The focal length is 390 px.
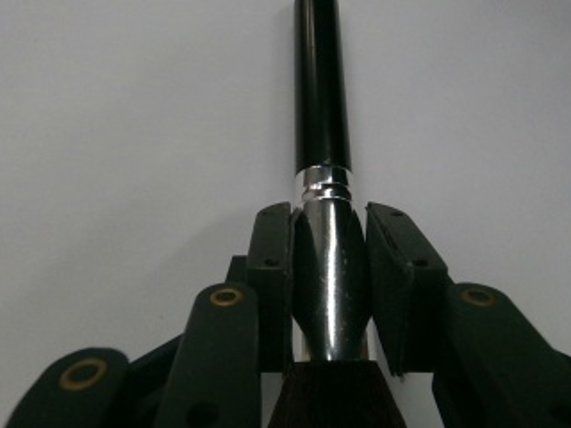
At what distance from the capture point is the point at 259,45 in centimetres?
14.4

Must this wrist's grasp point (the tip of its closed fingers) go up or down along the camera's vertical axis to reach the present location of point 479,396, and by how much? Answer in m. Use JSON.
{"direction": "down", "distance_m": 0.020}

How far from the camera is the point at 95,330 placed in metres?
0.103

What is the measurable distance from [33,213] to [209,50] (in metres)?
0.081

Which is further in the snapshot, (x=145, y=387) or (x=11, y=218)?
(x=11, y=218)

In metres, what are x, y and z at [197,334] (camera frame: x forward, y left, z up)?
(0.061, 0.014, -0.019)

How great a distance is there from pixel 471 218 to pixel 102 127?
12.3 centimetres

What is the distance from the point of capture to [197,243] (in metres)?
0.113

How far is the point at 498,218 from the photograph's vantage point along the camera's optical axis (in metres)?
0.120

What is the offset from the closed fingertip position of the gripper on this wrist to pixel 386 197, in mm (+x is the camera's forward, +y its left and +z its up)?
(9, -20, 12)

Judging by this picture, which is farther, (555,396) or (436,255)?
(436,255)

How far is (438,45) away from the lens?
147mm

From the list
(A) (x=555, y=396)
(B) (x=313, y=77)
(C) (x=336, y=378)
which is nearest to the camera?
(A) (x=555, y=396)

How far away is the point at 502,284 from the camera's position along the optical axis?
0.112 metres

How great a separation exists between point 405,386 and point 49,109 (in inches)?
5.40

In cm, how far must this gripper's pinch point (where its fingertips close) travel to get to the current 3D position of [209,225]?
3.4

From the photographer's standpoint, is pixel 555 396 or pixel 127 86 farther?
pixel 127 86

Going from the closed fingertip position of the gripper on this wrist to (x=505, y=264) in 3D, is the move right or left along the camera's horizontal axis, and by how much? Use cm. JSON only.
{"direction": "right", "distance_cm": 5.4}

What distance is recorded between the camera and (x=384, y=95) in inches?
5.39

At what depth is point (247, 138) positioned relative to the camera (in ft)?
0.421

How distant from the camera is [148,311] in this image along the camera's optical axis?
0.106m

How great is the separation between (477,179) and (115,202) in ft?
0.377

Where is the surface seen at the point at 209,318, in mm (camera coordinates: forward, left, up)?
(65, 13, -17)

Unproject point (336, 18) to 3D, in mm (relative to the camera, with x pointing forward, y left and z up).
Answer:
(121, -16, 61)

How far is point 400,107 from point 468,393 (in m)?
0.100

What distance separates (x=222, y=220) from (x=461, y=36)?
0.118 metres

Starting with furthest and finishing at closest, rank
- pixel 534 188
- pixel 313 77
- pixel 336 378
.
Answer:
pixel 534 188 → pixel 313 77 → pixel 336 378
